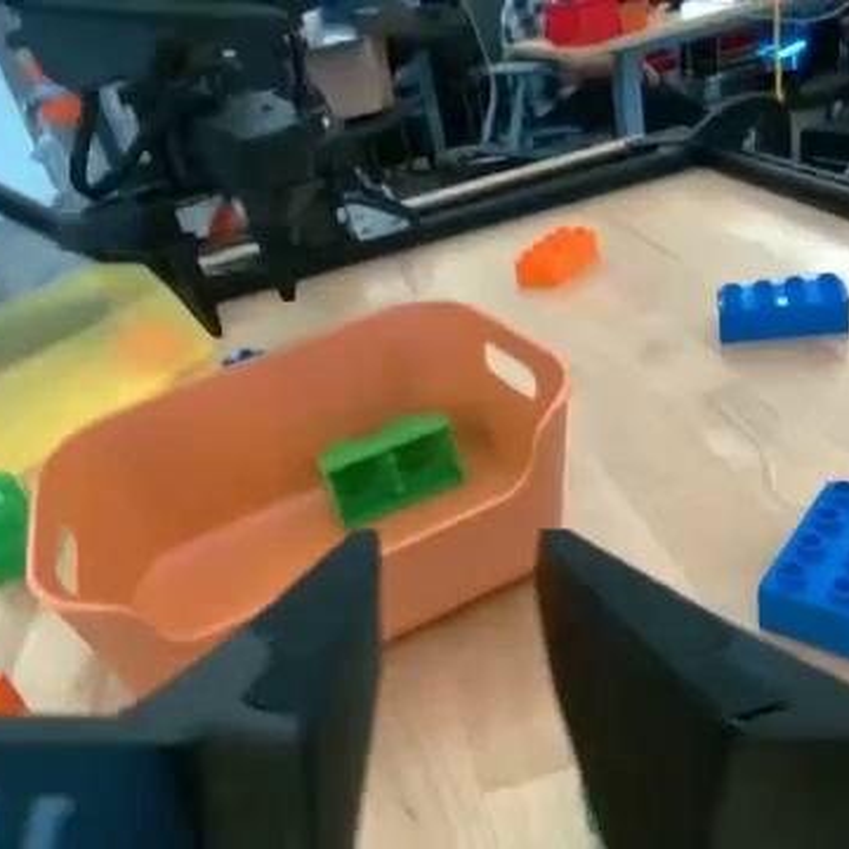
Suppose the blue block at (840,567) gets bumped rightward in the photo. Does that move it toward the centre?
No
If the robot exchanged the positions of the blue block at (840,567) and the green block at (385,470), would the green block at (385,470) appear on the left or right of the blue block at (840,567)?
Right
